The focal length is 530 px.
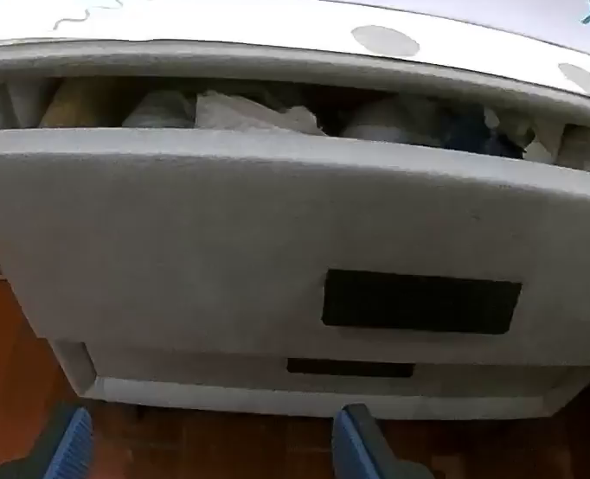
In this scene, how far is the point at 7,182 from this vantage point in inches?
7.60

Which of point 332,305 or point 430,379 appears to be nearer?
point 332,305

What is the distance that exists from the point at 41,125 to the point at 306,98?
0.142m

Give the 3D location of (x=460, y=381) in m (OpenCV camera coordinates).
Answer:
(0.146, 0.120, 0.433)

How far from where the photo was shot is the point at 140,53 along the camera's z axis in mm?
199

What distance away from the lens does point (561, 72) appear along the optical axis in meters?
0.222

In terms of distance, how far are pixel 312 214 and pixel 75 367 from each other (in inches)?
11.46

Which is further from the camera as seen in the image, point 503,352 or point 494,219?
point 503,352

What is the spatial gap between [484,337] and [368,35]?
172 millimetres

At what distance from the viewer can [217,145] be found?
194 millimetres

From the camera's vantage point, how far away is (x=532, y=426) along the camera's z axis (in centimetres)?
57.8

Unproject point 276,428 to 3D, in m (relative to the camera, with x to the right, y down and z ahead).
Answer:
(-0.016, 0.202, 0.546)

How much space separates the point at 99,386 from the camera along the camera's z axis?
437mm

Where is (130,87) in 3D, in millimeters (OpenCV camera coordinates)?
(-95, -91, 296)

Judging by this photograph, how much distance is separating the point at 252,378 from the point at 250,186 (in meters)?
0.251

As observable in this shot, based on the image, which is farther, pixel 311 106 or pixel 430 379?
pixel 430 379

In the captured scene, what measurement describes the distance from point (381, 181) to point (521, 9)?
128mm

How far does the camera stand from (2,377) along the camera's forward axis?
1.742 ft

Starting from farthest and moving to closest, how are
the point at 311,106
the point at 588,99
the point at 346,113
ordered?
the point at 346,113 → the point at 311,106 → the point at 588,99

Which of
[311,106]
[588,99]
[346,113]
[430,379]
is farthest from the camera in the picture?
[430,379]

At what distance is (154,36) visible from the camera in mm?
198

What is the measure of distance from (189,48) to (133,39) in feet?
0.075

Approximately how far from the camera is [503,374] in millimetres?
423
